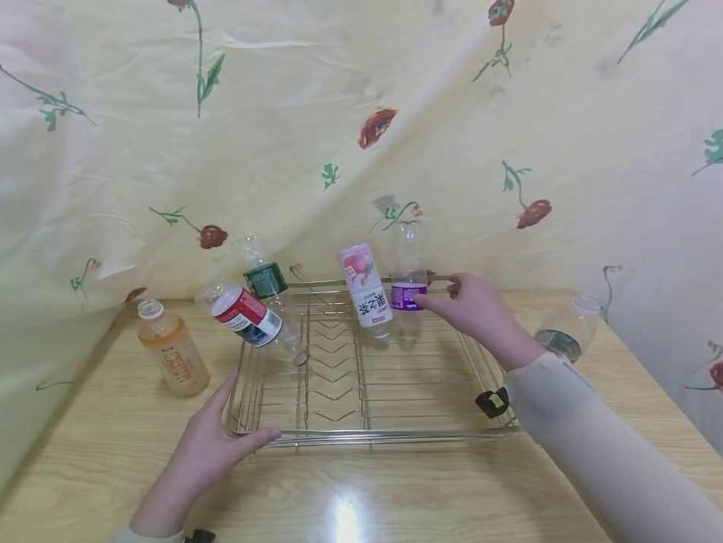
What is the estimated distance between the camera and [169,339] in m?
0.48

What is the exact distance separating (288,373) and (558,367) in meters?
0.42

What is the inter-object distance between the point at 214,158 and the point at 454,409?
1.892ft

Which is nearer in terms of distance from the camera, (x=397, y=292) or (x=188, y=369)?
(x=188, y=369)

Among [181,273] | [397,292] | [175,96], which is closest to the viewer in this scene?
[175,96]

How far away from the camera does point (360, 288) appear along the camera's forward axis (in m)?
0.61

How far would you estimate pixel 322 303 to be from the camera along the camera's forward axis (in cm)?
69.8

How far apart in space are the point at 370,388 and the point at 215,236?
417 mm

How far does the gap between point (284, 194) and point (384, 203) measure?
0.18 meters

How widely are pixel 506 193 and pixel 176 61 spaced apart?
21.40 inches

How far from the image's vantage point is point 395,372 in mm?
633

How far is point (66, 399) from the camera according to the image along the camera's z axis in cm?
55.7

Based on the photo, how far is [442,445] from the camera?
543 mm

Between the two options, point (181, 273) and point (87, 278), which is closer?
point (87, 278)

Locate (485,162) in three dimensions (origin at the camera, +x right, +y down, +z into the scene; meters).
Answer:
(0.201, -0.197, 0.606)

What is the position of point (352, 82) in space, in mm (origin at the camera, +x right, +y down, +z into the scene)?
(-13, -284, 483)

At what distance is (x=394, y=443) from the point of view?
1.774 ft

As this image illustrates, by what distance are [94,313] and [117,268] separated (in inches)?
3.81

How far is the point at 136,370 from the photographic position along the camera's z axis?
626 millimetres

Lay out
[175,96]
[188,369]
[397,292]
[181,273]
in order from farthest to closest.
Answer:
1. [181,273]
2. [397,292]
3. [188,369]
4. [175,96]

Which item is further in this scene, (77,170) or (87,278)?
(87,278)

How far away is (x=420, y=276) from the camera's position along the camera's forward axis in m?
0.64

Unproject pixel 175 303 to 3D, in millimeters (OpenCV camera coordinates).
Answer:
(-418, 79, 767)
